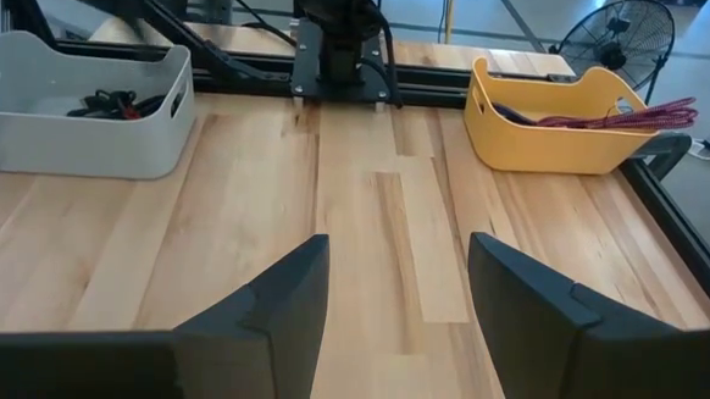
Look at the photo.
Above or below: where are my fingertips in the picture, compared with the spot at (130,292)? above
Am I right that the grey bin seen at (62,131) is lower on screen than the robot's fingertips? no
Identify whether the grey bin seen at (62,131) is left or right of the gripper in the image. left
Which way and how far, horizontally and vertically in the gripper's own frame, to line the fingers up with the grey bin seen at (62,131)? 0.275 meters left; 0.023 meters down
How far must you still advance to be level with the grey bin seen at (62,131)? approximately 0.239 meters
